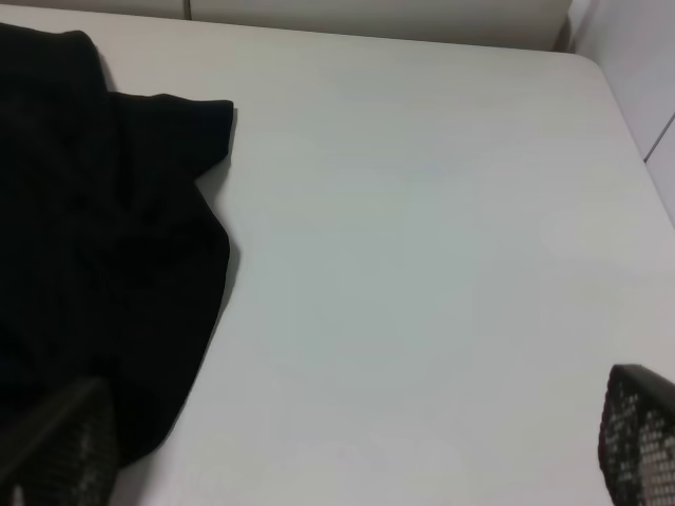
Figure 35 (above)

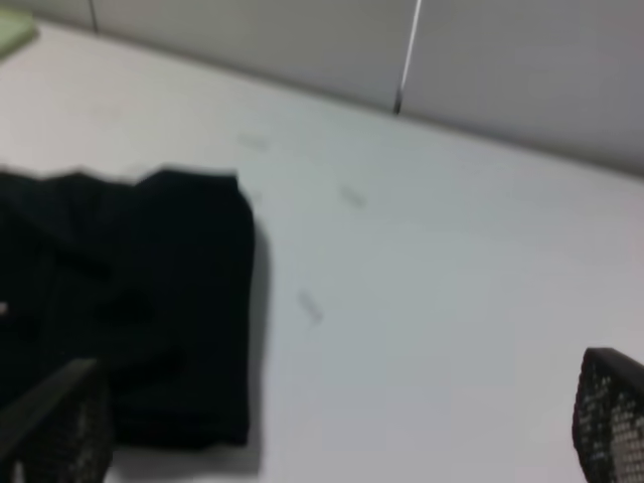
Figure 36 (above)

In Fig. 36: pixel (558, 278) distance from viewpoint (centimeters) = 51.4
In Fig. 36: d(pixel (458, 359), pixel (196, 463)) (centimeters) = 19.2
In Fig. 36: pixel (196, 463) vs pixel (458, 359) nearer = pixel (196, 463)
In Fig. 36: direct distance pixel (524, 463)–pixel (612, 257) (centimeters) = 24.5
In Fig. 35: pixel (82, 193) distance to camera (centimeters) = 45.6
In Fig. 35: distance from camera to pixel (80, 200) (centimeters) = 45.2
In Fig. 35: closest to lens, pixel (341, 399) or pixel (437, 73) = pixel (341, 399)
